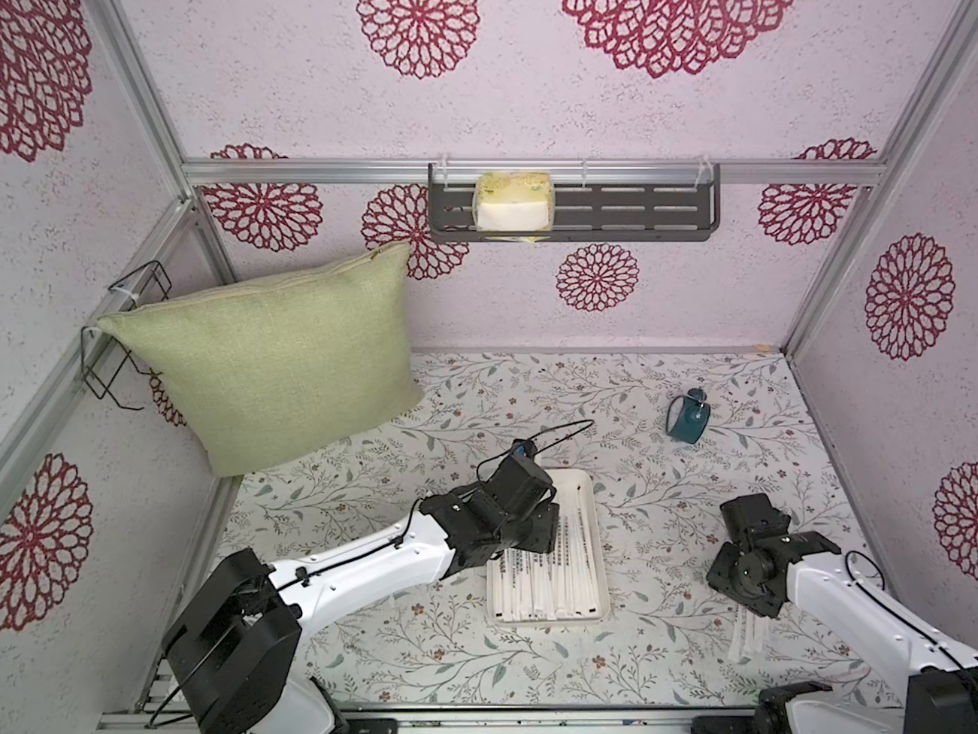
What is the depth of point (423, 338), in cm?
126.3
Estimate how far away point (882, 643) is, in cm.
49.4
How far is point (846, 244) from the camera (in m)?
1.05
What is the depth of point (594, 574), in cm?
90.3
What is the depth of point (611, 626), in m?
0.87
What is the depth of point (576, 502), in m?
1.00
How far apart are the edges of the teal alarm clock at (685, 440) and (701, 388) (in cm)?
10.3
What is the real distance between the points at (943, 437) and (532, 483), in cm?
68.0
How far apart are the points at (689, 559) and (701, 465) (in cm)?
19.9
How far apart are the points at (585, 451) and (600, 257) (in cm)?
38.9
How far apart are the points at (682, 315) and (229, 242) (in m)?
0.94
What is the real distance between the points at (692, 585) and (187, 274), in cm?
103.6
